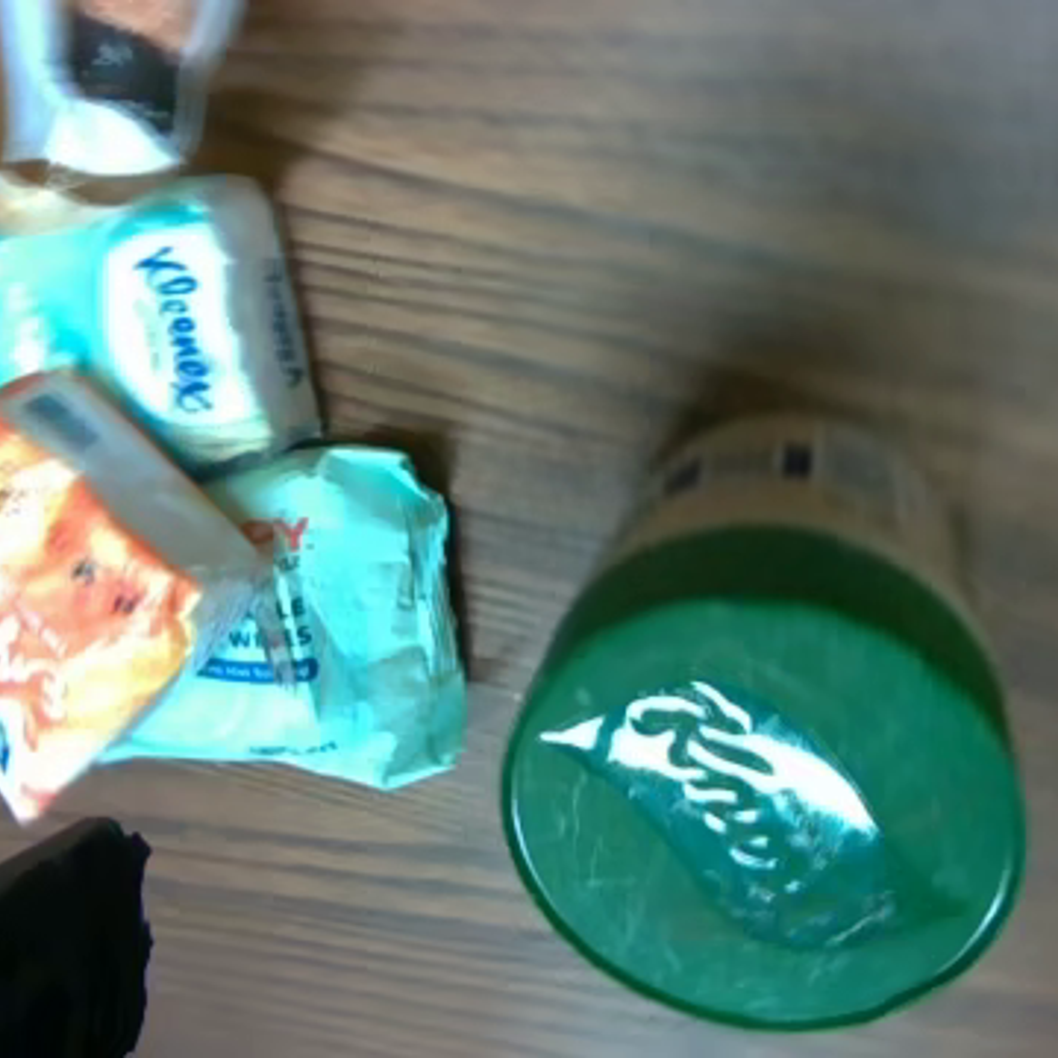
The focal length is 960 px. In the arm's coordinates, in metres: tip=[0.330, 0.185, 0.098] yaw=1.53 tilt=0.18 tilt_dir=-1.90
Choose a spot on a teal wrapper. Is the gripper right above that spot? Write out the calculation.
Teal wrapper: pixel (333, 504)
Where the gripper would land: (663, 779)
Offset right in the image ≈ -0.075 m
Offset up in the image ≈ 0.003 m
Image right, in the arm's axes = (cos(yaw), sin(yaw)) = (cos(1.53), sin(1.53)) = (0.041, 0.999)
Image up, in the arm's axes = (-sin(yaw), cos(yaw)) = (-0.999, 0.041)
Move = offset right × image right + offset up × image up = -0.075 × (0.041, 0.999) + 0.003 × (-0.999, 0.041) = (-0.006, -0.075) m
Target = tip + move = (0.330, 0.185) + (-0.006, -0.075) = (0.324, 0.110) m
Distance to move = √((-0.006)² + (-0.075)²) = 0.075 m
Lined up (within 0.02 m)? 0.075 ≥ 0.02, so no
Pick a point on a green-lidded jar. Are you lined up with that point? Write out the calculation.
Green-lidded jar: pixel (762, 789)
Where the gripper would land: (663, 779)
Offset right in the image ≈ 0.011 m
Offset up in the image ≈ -0.001 m
Image right, in the arm's axes = (cos(yaw), sin(yaw)) = (cos(1.53), sin(1.53)) = (0.041, 0.999)
Image up, in the arm's axes = (-sin(yaw), cos(yaw)) = (-0.999, 0.041)
Move = offset right × image right + offset up × image up = 0.011 × (0.041, 0.999) + (-0.001) × (-0.999, 0.041) = (0.001, 0.011) m
Target = tip + move = (0.330, 0.185) + (0.001, 0.011) = (0.331, 0.196) m
Distance to move = √(0.001² + 0.011²) = 0.011 m
Lined up (within 0.02 m)? 0.011 < 0.02, so yes
